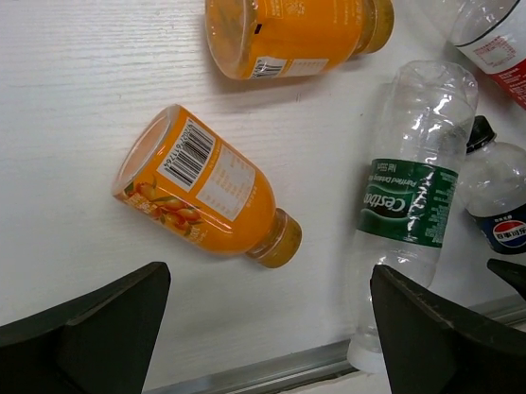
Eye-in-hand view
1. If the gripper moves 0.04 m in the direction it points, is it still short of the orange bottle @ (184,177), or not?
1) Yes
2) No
1)
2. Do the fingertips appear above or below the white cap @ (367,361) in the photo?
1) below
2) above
2)
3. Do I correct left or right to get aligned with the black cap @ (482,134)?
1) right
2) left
1)
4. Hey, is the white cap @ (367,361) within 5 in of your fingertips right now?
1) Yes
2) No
2)
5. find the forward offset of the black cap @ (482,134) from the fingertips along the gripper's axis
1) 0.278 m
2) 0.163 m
2)
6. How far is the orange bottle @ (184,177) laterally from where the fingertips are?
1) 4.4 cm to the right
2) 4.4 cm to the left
2)
